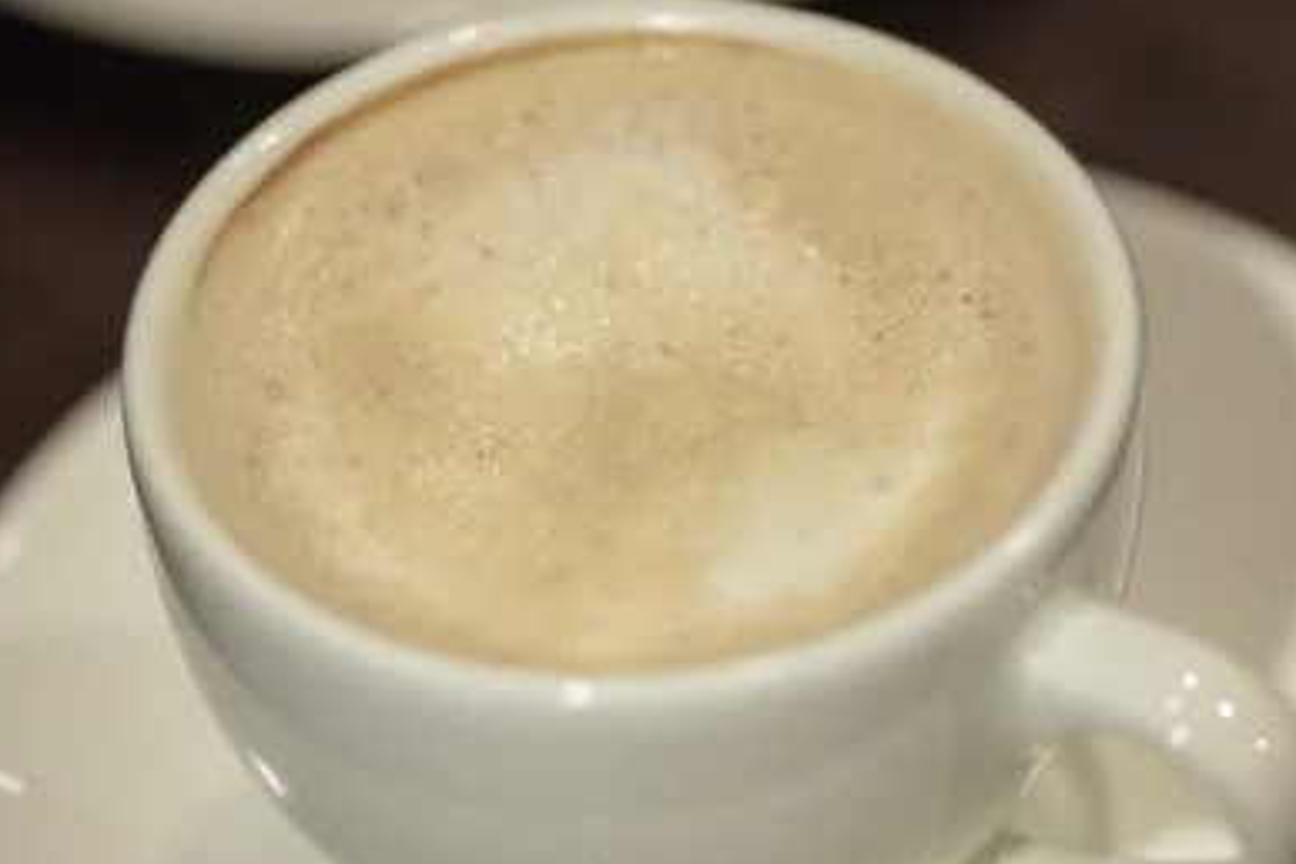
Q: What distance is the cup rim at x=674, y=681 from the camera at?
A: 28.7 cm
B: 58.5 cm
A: A
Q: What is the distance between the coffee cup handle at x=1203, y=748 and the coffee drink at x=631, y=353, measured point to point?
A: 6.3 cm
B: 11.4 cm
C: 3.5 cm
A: A
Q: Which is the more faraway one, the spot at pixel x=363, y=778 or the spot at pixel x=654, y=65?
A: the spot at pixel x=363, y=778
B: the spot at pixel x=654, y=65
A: B
